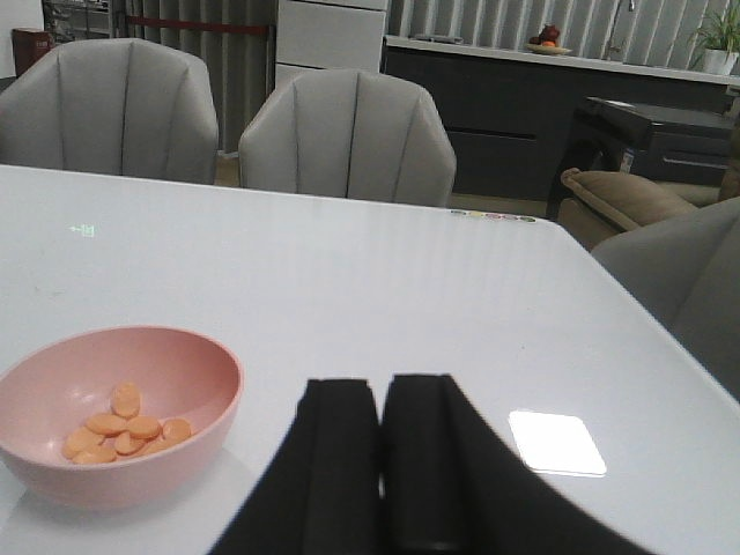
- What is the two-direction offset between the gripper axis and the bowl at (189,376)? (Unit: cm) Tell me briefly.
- Move 12.7 centimeters left and 13.9 centimeters down.
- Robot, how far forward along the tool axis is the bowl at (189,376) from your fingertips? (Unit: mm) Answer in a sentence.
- Along where the gripper points, the separation between its tips and the bowl at (189,376) is 243 millimeters.
